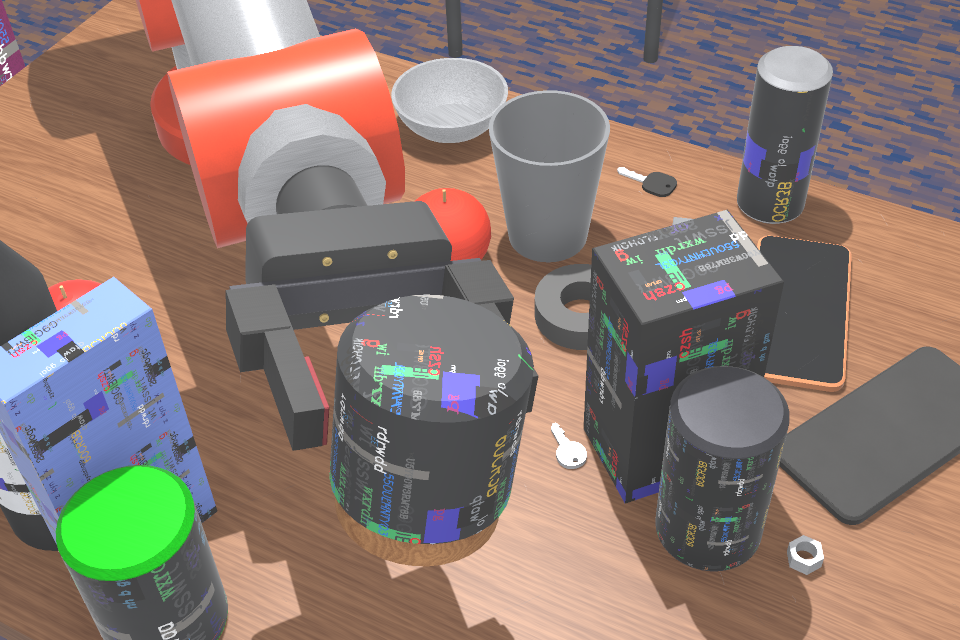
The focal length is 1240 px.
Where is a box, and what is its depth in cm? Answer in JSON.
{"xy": [94, 401], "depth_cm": 66.2}
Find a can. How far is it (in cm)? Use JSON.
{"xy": [142, 557], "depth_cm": 64.5}
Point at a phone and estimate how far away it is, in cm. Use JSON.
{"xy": [809, 313], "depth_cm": 88.9}
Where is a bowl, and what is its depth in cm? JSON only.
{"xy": [449, 98], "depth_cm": 108.0}
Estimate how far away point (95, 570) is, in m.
0.64
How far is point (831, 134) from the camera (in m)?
2.22
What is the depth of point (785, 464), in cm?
80.0
